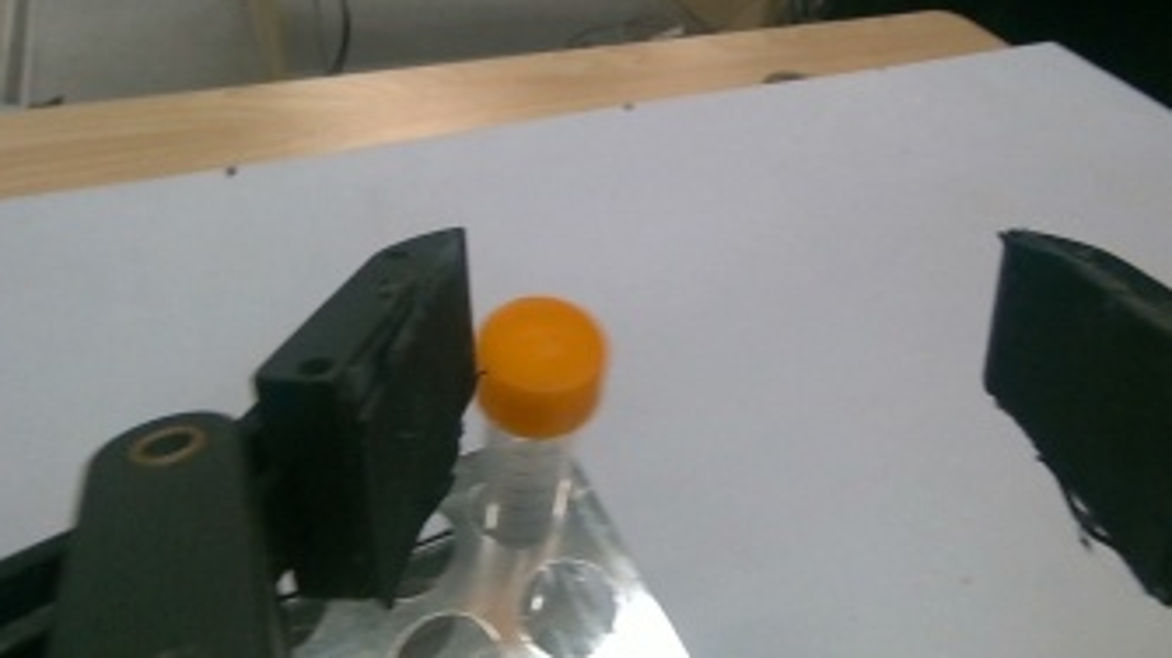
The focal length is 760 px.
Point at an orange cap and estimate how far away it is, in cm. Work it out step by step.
Position in the image: (537, 369)
Edges: (542, 295), (542, 435)
Span in the image = 435 − 295 = 140 px
Physical span ≈ 2.3 cm
Distance = focal length × physical span ÷ span in the image = 760 × 2.3 ÷ 140 = 12.5 cm
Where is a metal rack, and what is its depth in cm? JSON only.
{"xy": [558, 621], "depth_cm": 13.8}
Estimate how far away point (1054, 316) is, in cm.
8.8
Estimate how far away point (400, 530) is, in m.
0.076
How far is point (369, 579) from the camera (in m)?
0.072
